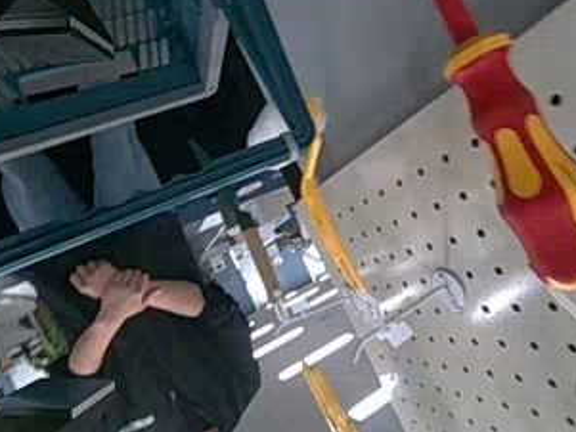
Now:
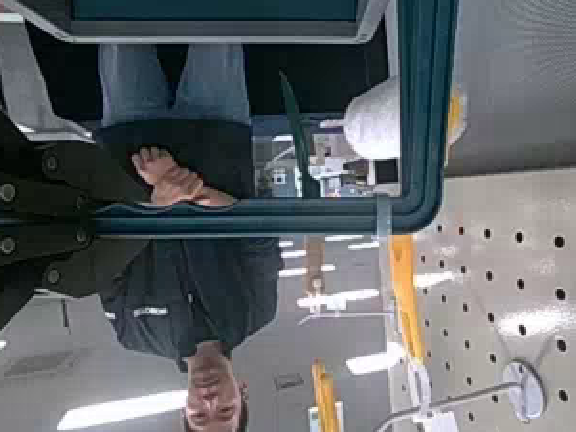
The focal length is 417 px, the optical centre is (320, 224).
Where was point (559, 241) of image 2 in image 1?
[420, 171]
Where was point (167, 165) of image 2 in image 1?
[108, 272]
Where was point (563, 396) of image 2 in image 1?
[469, 275]
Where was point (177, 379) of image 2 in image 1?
out of view
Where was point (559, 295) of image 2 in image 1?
[437, 207]
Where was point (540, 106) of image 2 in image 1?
[380, 94]
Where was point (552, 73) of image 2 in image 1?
[377, 70]
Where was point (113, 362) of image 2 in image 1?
out of view
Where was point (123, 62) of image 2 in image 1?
[30, 194]
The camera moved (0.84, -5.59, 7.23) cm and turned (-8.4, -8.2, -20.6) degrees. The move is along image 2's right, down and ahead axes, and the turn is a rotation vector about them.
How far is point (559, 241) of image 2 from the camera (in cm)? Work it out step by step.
Match in image 1: (420, 171)
Lens distortion: small
Corrected for the turn = (420, 171) rotated by (8.4, 8.2, 20.6) degrees = (513, 157)
Shift in y = 157 - 241 = -84 px
Pixels from centre = 157 - 224 = -67 px
Depth = (focal length * move down - pixels from centre * move ahead) / shift = (417 * (-5.59) - (-67) * 7.23) / (-84) = (-2331.03 - (-484.41)) / (-84) = -1846.62 / (-84) = 22.0 cm
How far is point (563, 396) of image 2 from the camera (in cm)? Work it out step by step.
Match in image 1: (469, 275)
Lens distortion: small
Corrected for the turn = (469, 275) rotated by (8.4, 8.2, 20.6) degrees = (518, 278)
Shift in y = 278 - 396 = -118 px
Pixels from centre = 278 - 224 = 54 px
Depth = (focal length * move down - pixels from centre * move ahead) / shift = (417 * (-5.59) - 54 * 7.23) / (-118) = (-2331.03 - 390.42) / (-118) = -2721.45 / (-118) = 23.1 cm
